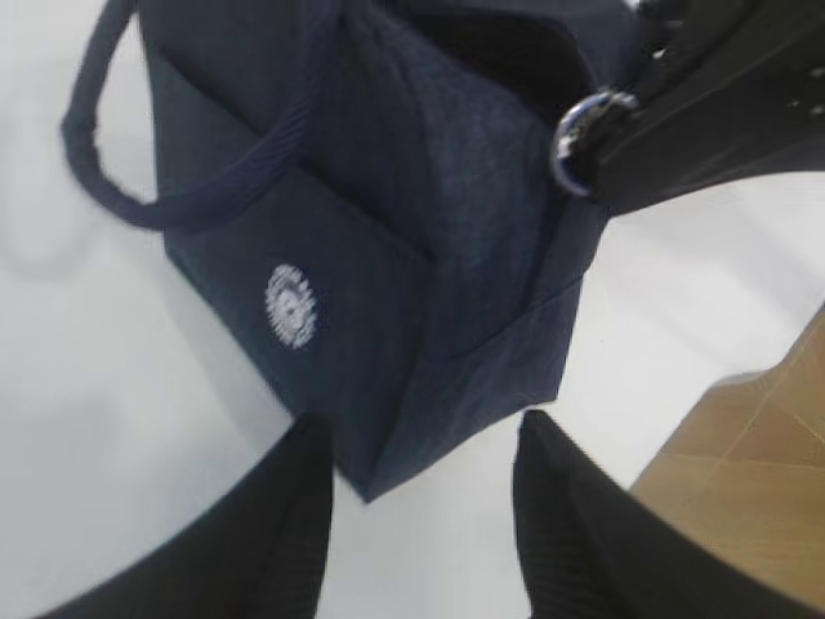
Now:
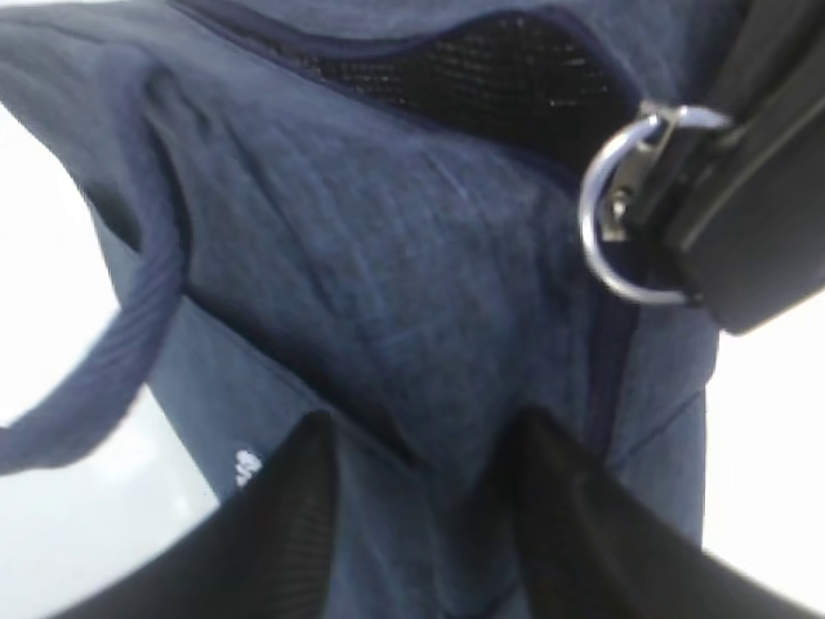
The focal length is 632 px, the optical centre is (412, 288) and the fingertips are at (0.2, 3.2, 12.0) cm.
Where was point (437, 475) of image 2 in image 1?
[446, 263]
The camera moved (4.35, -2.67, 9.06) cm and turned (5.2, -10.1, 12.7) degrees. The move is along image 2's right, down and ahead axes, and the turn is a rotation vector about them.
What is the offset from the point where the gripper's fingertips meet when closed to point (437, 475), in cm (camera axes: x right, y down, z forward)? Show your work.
Same point in image 1: (446, 263)
Lens distortion: small
Without the rotation = (446, 263) rotated by (-5.2, 10.1, -12.7) degrees = (559, 301)
Parallax in y = 301 − 475 = -174 px
Pixels from centre = 301 − 288 = 13 px
Depth = (focal length × move down − pixels from centre × move ahead) / parallax = (632 × (-2.67) − 13 × 9.06) / (-174) = (-1687.44 − 117.78) / (-174) = -1805.22 / (-174) = 10.4 cm
Right of the camera = (x − centre x) × depth / focal length = (437 − 412) × 10.4 / 632 = 0.4 cm
Down from the camera = (y − centre y) × depth / focal length = (475 − 288) × 10.4 / 632 = 3.1 cm
From the fingertips = (right, down, depth) − fingertips = (0.4, 3.1, 10.4) − (0.2, 3.2, 12.0) = (0.2, -0.1, -1.6) cm
Would closing now pinch that exact spot? yes
